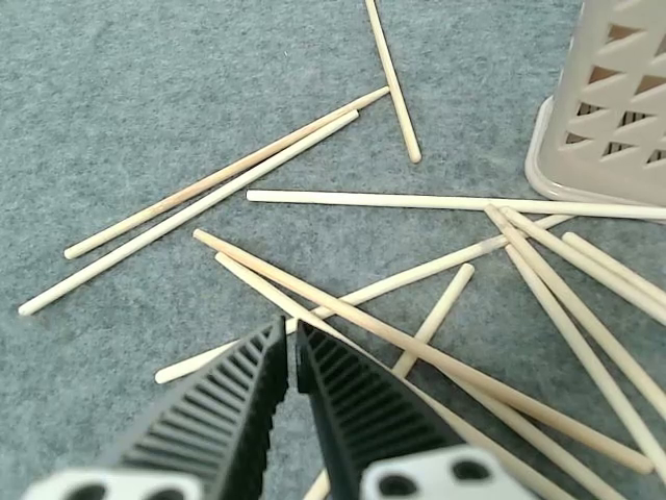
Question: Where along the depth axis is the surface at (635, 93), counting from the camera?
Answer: About 15.0 cm from the camera.

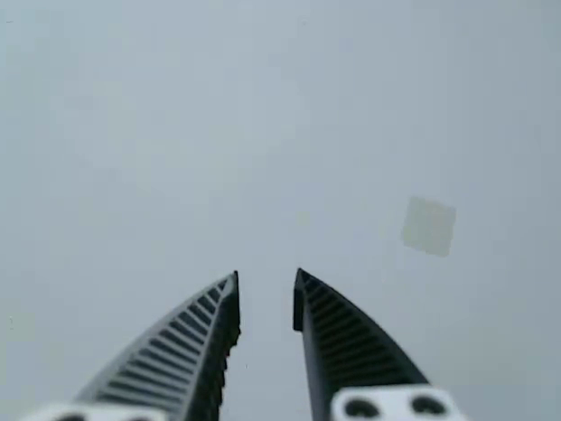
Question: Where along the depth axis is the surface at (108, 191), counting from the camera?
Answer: About 39.6 cm from the camera.

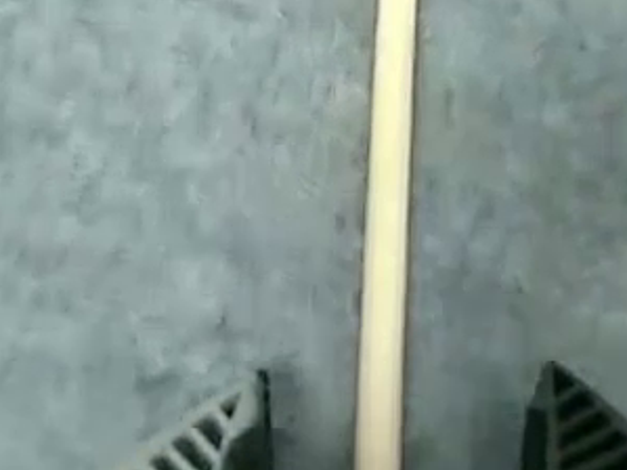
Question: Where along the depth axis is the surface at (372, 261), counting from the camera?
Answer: About 13.0 cm from the camera.

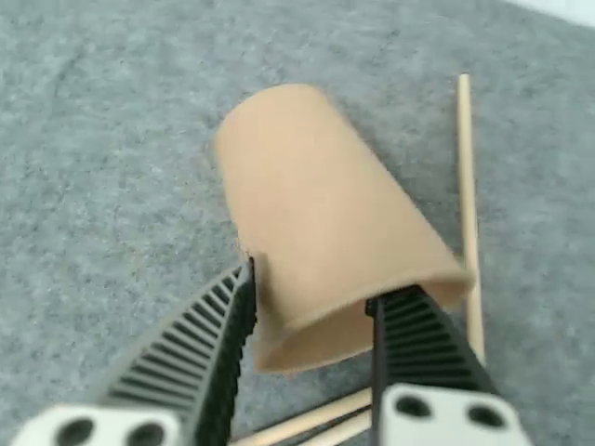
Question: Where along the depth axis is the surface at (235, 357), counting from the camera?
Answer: About 10.5 cm from the camera.

